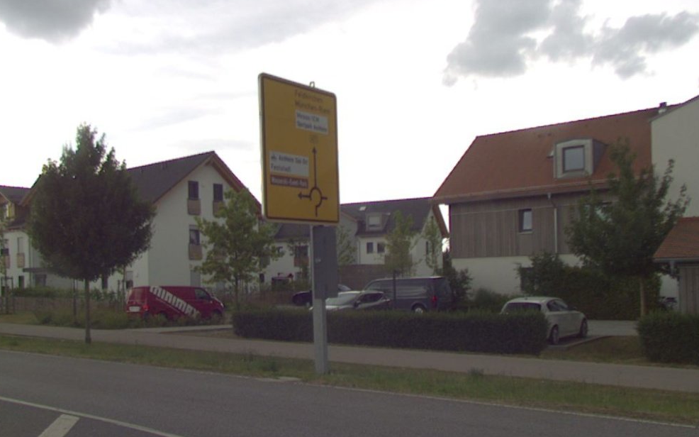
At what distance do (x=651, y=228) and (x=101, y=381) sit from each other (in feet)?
51.9

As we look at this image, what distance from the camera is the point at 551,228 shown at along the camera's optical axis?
35.5m

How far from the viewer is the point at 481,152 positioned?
138 feet

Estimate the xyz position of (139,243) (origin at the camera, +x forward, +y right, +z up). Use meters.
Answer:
(22.39, -6.85, -0.77)

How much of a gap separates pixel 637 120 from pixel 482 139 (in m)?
8.62

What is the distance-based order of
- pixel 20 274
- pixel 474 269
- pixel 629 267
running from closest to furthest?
pixel 629 267 < pixel 474 269 < pixel 20 274

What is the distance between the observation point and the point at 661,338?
57.5ft

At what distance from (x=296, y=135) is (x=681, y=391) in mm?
8602

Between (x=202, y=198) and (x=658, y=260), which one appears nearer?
(x=658, y=260)

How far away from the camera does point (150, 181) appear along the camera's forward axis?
47221mm

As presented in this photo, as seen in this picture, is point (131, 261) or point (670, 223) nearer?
point (670, 223)

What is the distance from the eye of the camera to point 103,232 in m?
21.3

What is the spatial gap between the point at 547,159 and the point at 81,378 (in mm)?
30966

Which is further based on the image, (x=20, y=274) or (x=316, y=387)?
(x=20, y=274)

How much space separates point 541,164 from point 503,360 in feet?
69.8

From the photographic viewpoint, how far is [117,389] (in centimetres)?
999

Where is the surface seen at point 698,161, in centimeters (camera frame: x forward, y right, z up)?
(3228, 1463, 227)

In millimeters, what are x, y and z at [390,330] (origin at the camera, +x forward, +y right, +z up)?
(21853, 1221, -3345)

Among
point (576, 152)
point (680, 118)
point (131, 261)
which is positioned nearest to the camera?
point (131, 261)

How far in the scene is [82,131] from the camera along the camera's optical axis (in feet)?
74.0

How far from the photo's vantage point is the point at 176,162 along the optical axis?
4822cm

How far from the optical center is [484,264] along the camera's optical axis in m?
37.5

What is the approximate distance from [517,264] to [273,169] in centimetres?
2489
